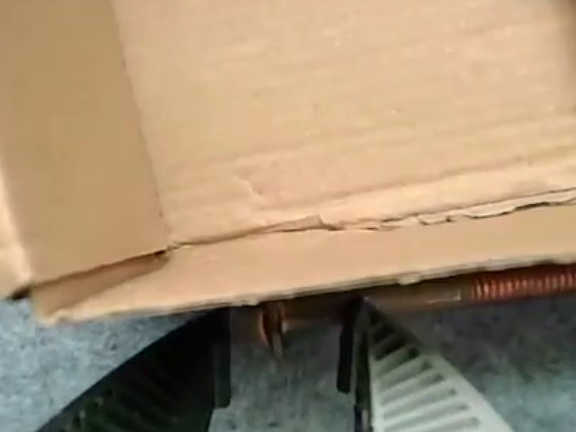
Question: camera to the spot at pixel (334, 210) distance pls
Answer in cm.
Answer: About 11.9 cm.

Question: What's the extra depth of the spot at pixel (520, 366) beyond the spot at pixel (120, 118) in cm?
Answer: Around 2.1 cm deeper.

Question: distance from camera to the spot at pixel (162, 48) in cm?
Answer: 11.5 cm, roughly.

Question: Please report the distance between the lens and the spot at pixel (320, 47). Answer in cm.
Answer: About 11.6 cm.

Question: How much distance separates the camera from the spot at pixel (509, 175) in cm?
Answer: Close to 11.9 cm.

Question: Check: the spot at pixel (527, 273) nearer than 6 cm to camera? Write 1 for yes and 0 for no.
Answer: 0

